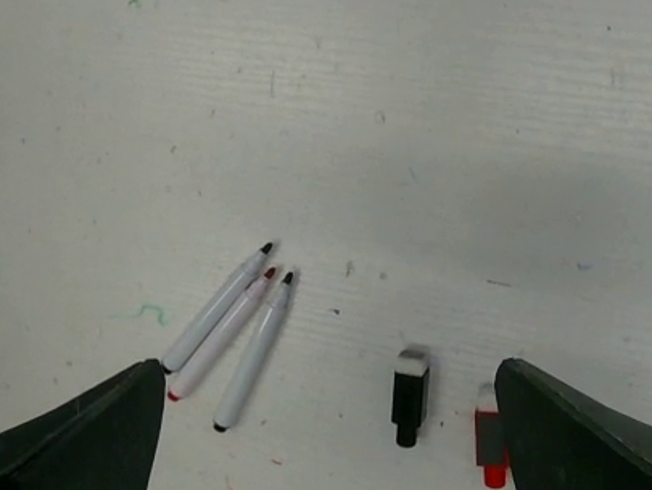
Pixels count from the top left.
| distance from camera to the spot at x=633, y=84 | 23 centimeters. |
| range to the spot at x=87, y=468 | 10 centimeters. |
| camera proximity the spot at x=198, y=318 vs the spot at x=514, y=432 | The spot at x=514, y=432. |
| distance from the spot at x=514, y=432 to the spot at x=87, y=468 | 8 centimeters. |
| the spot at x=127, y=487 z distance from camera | 12 centimeters. |
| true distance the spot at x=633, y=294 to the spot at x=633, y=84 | 8 centimeters. |
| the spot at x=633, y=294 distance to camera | 23 centimeters. |
